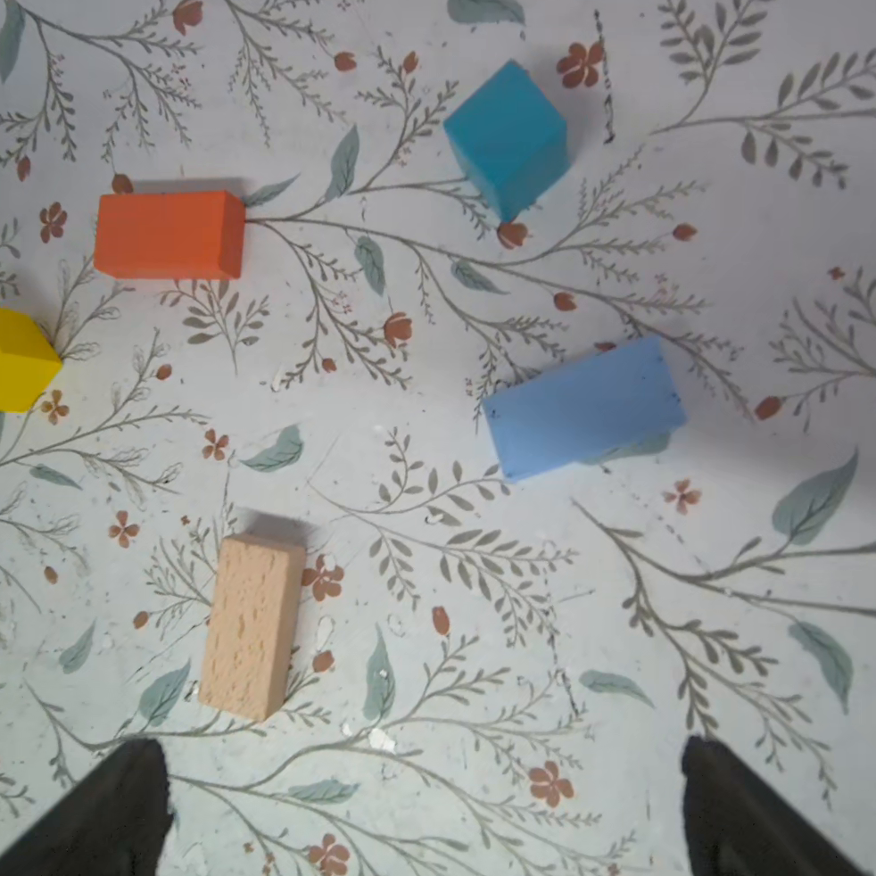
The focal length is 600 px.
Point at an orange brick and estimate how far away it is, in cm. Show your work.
Position in the image: (166, 235)
Opposite edges: (97, 235), (243, 235)
Size in pixels = 243 - 97 = 146 px
Physical size ≈ 6.3 cm
Depth = focal length · physical size / size in pixels = 600 · 6.3 / 146 = 25.9 cm
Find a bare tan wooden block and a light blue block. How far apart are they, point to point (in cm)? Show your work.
Bare tan wooden block: pixel (243, 673), depth ≈ 22.0 cm
Light blue block: pixel (505, 130), depth ≈ 19.2 cm
Difference across the image ≈ 19.7 cm
Depth difference = 22.0 - 19.2 = 2.8 cm
Distance = √(difference across the image² + depth difference²) = √(19.7² + 2.8²) = 19.9 cm
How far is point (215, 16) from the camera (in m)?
0.257
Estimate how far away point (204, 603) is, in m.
0.243
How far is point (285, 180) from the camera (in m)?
0.244
